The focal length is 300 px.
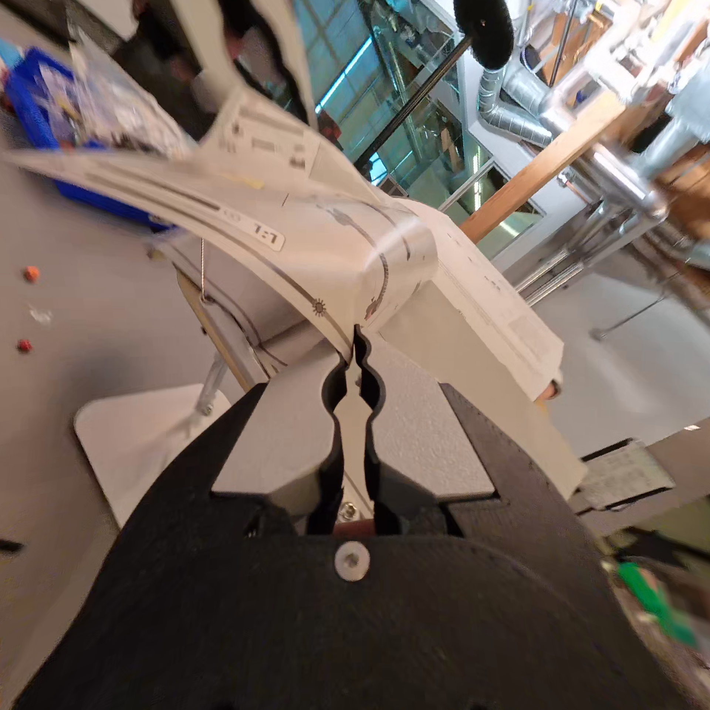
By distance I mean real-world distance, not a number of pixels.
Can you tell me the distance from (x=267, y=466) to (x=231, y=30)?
314mm

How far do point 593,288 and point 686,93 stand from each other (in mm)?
2527

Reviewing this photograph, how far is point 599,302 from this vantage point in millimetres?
3759

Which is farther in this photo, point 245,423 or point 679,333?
point 679,333

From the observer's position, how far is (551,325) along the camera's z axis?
396.5 cm

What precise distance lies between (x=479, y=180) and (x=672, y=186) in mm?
1981

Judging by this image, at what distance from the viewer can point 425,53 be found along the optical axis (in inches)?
156.86

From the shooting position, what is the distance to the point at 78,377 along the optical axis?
29.9 centimetres

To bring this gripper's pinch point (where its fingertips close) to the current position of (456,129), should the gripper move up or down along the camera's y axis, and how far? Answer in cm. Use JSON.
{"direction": "up", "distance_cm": 310.6}

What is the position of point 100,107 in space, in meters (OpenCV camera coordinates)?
(-0.375, -0.365, 0.440)

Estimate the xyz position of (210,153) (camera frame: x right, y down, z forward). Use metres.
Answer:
(-0.081, -0.113, 0.168)

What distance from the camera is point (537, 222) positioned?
3.452 meters

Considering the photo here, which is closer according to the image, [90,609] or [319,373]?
[90,609]

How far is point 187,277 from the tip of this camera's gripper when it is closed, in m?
0.190

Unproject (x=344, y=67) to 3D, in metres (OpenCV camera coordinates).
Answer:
(-0.168, -4.746, 4.911)

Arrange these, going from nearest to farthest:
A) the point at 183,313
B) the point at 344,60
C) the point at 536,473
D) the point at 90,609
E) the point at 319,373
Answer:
1. the point at 90,609
2. the point at 536,473
3. the point at 319,373
4. the point at 183,313
5. the point at 344,60

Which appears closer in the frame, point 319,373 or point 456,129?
point 319,373

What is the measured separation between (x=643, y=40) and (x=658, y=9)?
0.159m

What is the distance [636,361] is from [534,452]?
469.2 centimetres

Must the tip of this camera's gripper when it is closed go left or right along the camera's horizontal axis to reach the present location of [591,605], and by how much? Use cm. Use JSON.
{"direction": "right", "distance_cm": 3.8}

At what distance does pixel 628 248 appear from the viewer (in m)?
3.547

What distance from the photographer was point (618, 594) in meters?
1.679

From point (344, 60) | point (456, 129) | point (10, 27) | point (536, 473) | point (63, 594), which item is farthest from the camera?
point (344, 60)

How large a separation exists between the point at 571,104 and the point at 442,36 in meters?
2.143

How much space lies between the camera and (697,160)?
2.585 metres

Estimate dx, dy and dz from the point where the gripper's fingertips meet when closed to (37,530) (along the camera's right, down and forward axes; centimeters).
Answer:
(-23.0, 14.1, 6.2)

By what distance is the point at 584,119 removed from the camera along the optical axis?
2133 millimetres
